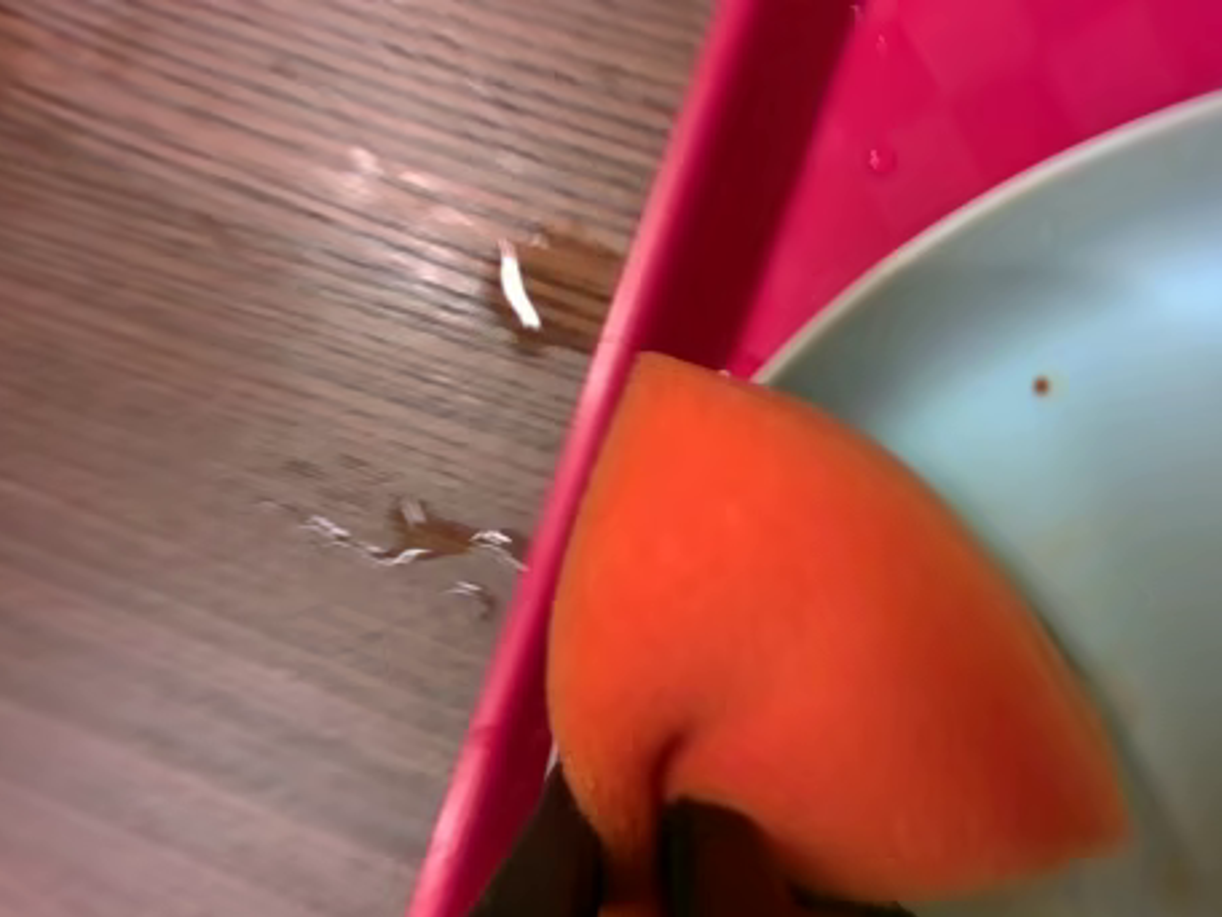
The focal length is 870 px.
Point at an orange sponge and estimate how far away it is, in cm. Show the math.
Location: (810, 679)
Edge pixels: (834, 891), (839, 424)
Apparent size = √((839 - 834)² + (891 - 424)²) = 467 px
Physical size ≈ 4.9 cm
Distance from the camera = focal length · physical size / apparent size = 870 · 4.9 / 467 = 9.1 cm
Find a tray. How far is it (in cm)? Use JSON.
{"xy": [874, 105], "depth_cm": 11.0}
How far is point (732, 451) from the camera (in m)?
0.094
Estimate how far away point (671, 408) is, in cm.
9.6
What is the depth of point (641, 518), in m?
0.091
